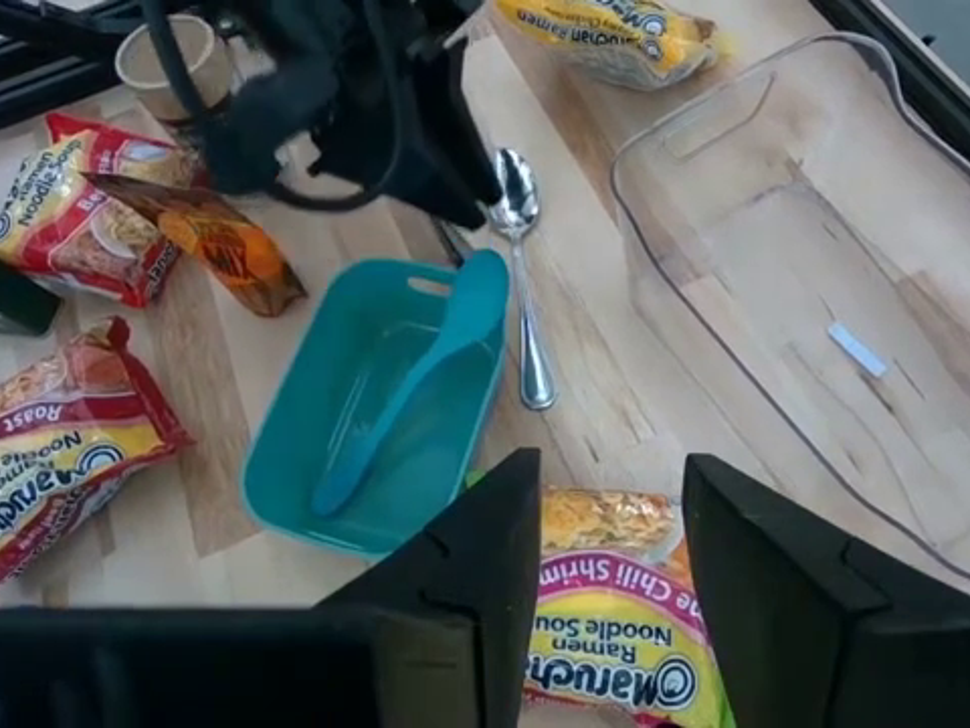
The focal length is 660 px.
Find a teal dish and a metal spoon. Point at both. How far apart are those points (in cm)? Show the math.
Teal dish: pixel (376, 324), depth ≈ 40.0 cm
Metal spoon: pixel (516, 213), depth ≈ 43.4 cm
Offset in the image plane ≈ 11.3 cm
Depth offset = 43.4 − 40.0 = 3.4 cm
Distance = √(offset in the image plane² + depth offset²) = √(11.3² + 3.4²) = 11.8 cm
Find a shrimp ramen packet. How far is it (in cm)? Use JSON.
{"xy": [71, 235], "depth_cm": 40.8}
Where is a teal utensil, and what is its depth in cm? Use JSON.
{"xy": [475, 306], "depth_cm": 34.7}
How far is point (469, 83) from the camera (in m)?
0.498
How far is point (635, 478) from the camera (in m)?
0.368
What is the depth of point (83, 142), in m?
0.433
